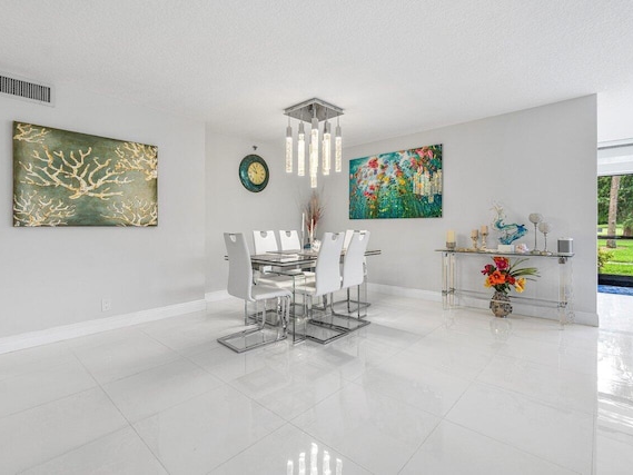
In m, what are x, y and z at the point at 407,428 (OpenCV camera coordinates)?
(0.48, 1.02, 1.72)

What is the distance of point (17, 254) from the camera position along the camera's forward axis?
112 inches

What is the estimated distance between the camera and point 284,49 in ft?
8.33

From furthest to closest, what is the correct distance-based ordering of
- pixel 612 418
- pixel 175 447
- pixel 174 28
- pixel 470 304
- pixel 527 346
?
pixel 470 304 → pixel 527 346 → pixel 174 28 → pixel 612 418 → pixel 175 447

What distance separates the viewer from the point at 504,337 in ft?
10.5

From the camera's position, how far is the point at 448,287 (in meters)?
4.55

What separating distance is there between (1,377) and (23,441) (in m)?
1.07

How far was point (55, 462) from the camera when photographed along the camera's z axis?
4.73 ft

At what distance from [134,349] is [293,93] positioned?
292 centimetres

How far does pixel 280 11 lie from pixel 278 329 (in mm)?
2719

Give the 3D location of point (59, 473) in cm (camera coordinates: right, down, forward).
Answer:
(-112, 103, 138)

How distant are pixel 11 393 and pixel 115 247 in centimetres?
169

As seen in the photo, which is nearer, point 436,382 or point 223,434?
point 223,434

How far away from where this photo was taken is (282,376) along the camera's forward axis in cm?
232

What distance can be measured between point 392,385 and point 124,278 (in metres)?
3.01

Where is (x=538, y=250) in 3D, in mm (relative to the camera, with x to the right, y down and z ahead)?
(2563, 156, 3789)

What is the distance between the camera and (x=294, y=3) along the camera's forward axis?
6.62ft

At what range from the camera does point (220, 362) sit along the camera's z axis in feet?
8.39

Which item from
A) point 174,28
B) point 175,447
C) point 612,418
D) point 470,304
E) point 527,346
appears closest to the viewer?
point 175,447

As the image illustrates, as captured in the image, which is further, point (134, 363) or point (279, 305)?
point (279, 305)

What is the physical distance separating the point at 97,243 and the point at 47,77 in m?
1.61

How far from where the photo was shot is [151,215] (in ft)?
12.2

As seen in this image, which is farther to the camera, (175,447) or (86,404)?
(86,404)
